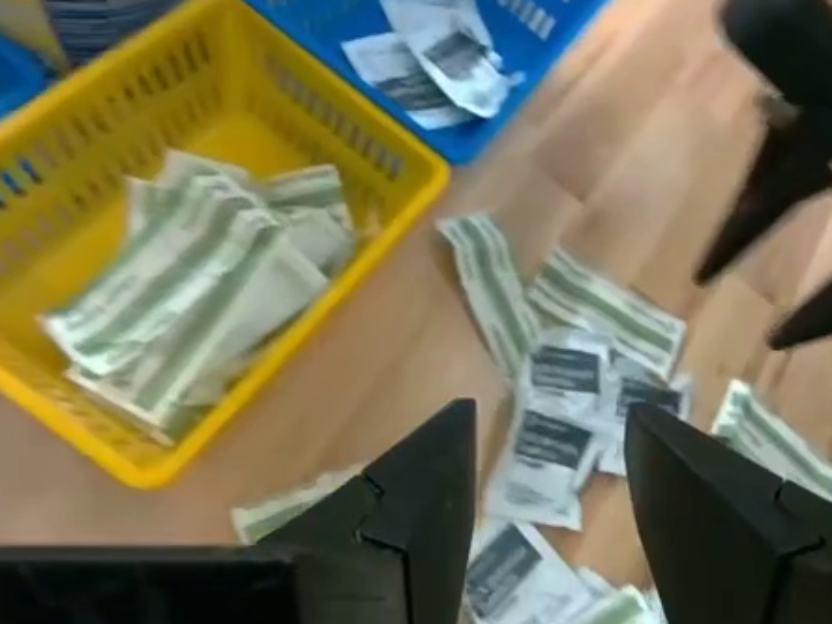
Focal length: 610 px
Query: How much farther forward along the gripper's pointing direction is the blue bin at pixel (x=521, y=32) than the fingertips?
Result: Approx. 27.5 centimetres
